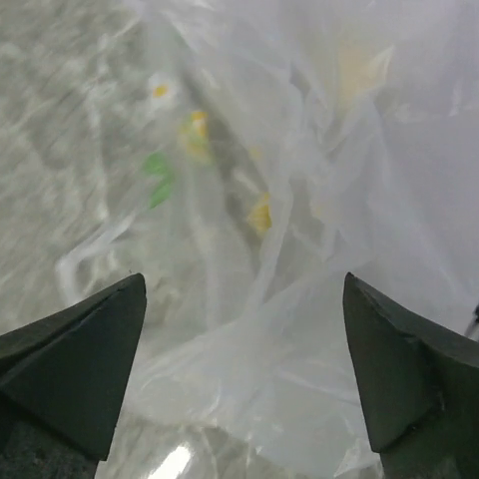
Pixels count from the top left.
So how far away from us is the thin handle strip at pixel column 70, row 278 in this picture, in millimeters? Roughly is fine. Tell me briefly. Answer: It's 343 mm away.
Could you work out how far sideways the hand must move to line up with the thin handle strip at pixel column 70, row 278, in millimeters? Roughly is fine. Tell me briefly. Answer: I'd say 159 mm to the left.
